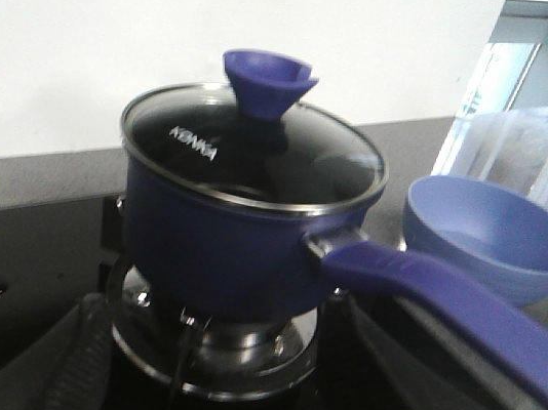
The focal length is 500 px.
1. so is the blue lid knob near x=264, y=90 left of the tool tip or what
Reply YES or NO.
NO
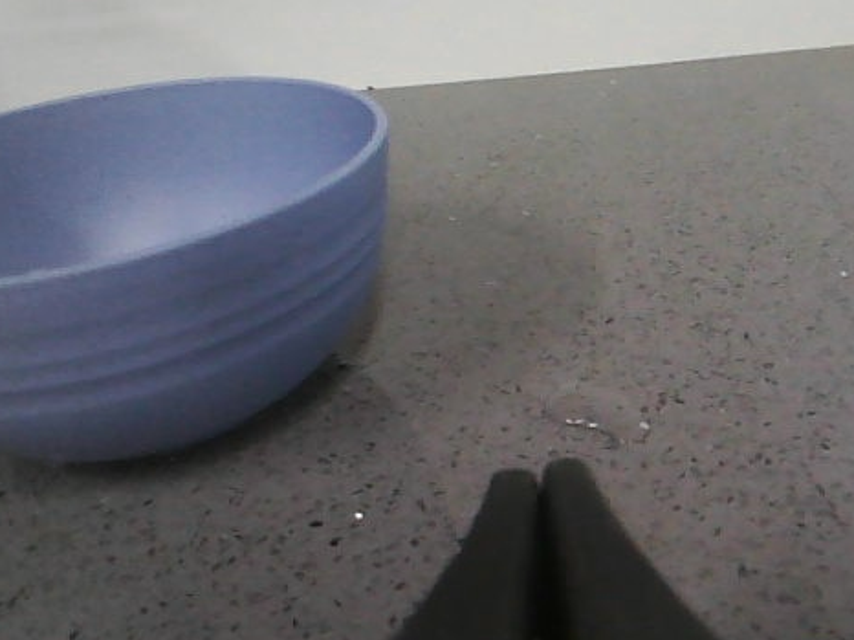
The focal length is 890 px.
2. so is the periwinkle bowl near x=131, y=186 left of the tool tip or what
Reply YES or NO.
YES
